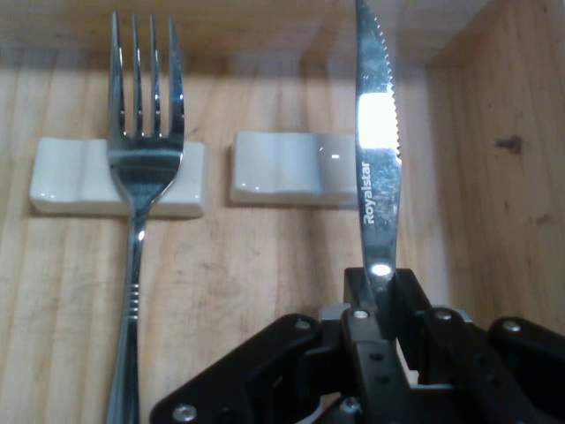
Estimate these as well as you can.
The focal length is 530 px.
depth from camera for the knife at (375, 159) Answer: Close to 7.2 inches.
I'd like to know the distance between the point at (314, 94) and the knife at (375, 159). Answer: About 4.2 inches, straight-line.
dist the point at (15, 62) to the point at (546, 203)? Answer: Somewhere around 10.0 inches.
quick check: the point at (546, 203) or the point at (314, 94) closer to cam? Answer: The nearer one is the point at (546, 203).
